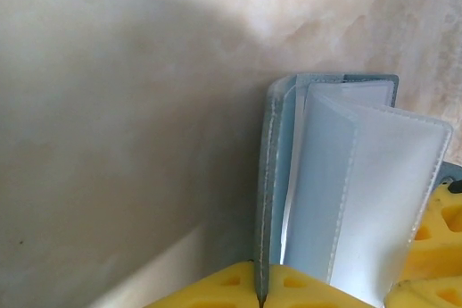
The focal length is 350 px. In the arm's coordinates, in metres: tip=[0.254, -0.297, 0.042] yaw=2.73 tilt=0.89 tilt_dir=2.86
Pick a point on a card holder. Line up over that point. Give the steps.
Card holder: at (266, 159)
Where the gripper would land: (192, 242)
Gap right in the picture: about 0.005 m
Gap up in the picture: about 0.033 m
Picture right, in the arm's axes = (cos(yaw), sin(yaw)) = (cos(2.73), sin(2.73)) = (-0.916, 0.400)
Picture up, in the arm's axes = (-sin(yaw), cos(yaw)) = (-0.400, -0.916)
Move = gap right * picture right + gap up * picture up = 0.005 * (-0.916, 0.400) + 0.033 * (-0.400, -0.916) = (-0.018, -0.028) m
Goal = tip + move = (0.254, -0.297) + (-0.018, -0.028) = (0.236, -0.325) m
Length of the move = sqrt((-0.018)^2 + (-0.028)^2) = 0.033 m
Lined up to begin with (within 0.02 m)? 0.033 >= 0.02, so no
